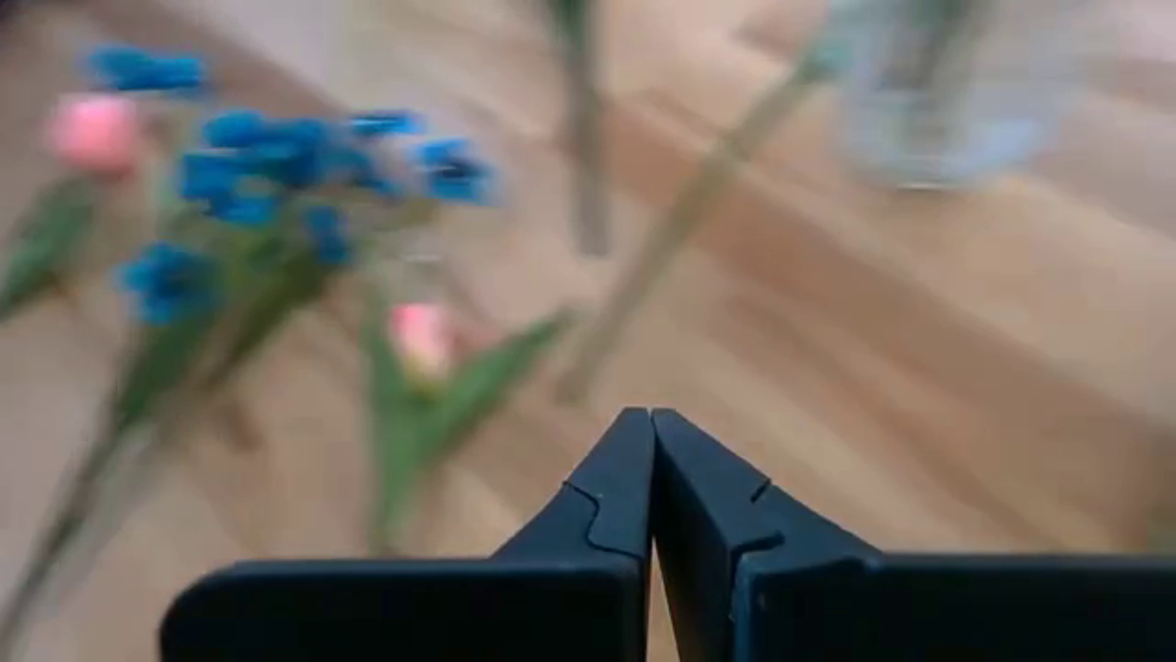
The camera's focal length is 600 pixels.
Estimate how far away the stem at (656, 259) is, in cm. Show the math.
Real size ≈ 18.5 cm
Endpoints: (556, 393), (809, 56)
Size in pixels = √((809 − 556)² + (393 − 56)²) = 421 px
Distance = focal length × real size ÷ size in pixels = 600 × 18.5 ÷ 421 = 26.4 cm
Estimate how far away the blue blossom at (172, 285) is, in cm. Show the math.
Real size ≈ 3.4 cm
Endpoints: (156, 243), (183, 315)
Size in pixels = √((183 − 156)² + (315 − 243)²) = 77 px
Distance = focal length × real size ÷ size in pixels = 600 × 3.4 ÷ 77 = 26.5 cm
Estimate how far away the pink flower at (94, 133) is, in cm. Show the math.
Real size ≈ 4.7 cm
Endpoints: (94, 94), (94, 173)
Size in pixels = 173 − 94 = 79 px
Distance = focal length × real size ÷ size in pixels = 600 × 4.7 ÷ 79 = 35.7 cm
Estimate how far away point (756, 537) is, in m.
0.062
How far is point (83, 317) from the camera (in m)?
0.333
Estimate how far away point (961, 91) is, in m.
0.241
